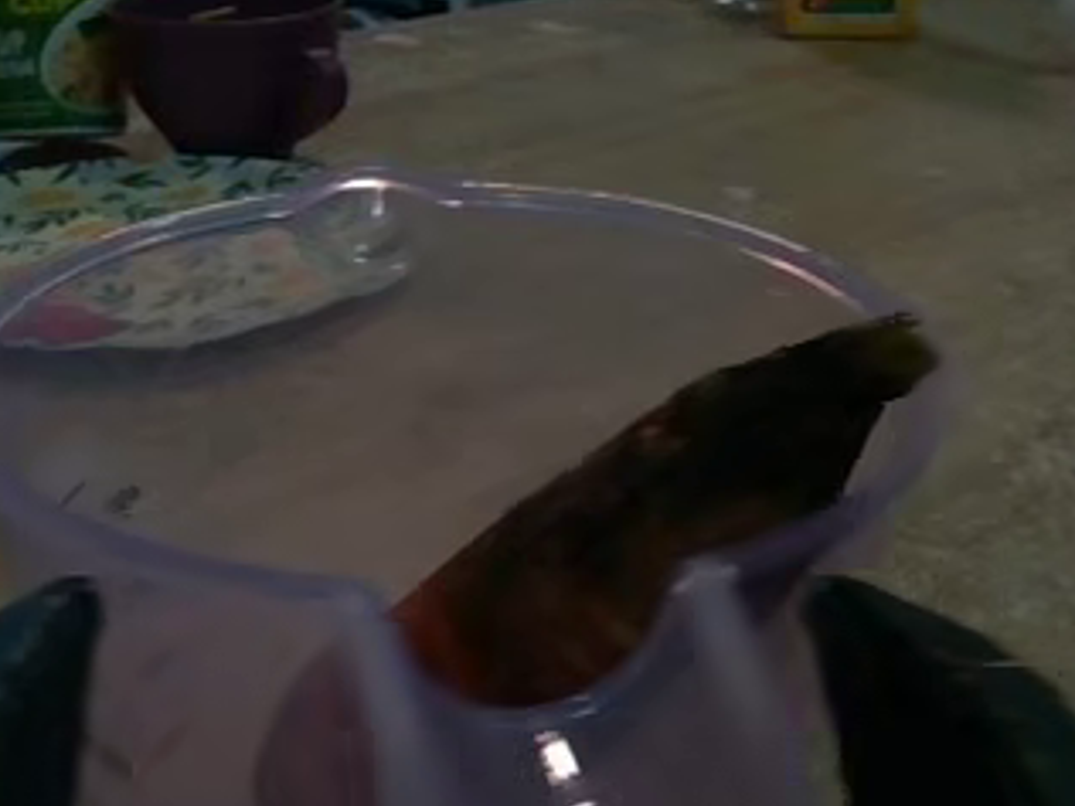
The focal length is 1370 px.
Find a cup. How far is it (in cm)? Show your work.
Position in the image: (233, 66)
Endpoints: (131, 81), (338, 58)
Apparent size = sqrt((338 - 131)**2 + (81 - 58)**2) = 208 px
Real size ~ 7.9 cm
Depth = focal length * real size / apparent size = 1370 * 7.9 / 208 = 52.0 cm
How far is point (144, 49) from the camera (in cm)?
50.8
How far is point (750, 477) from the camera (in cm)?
10.6
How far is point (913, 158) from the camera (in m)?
0.54
